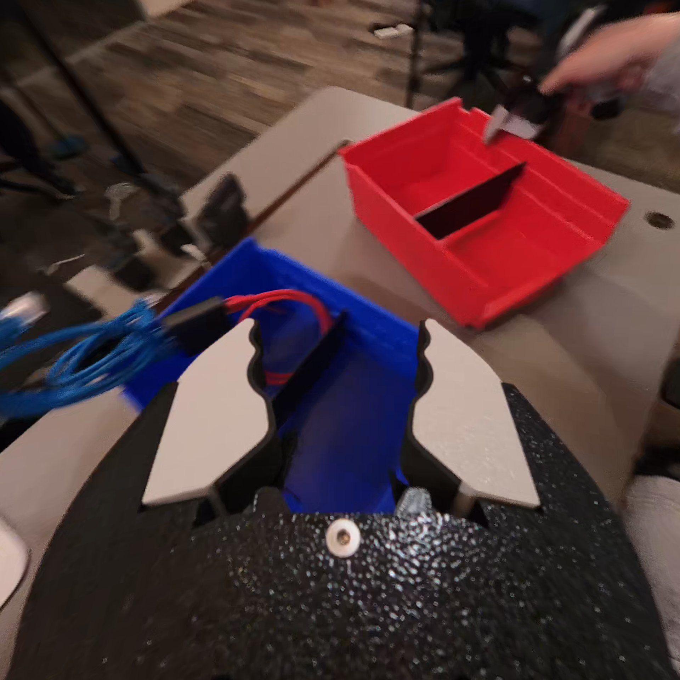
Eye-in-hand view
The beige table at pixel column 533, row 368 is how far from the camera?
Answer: ~0.35 m
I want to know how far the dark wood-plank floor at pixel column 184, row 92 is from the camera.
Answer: ~2.13 m
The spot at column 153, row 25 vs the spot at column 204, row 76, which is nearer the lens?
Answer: the spot at column 204, row 76
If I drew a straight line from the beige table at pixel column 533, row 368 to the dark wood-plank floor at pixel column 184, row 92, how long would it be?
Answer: ~2.95 m
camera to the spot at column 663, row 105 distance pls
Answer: ~0.30 m
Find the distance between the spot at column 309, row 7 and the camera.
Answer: ~2.64 m
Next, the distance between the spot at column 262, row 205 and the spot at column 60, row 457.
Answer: ~0.46 m
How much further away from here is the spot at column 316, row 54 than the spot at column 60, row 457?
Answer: ~1.90 m
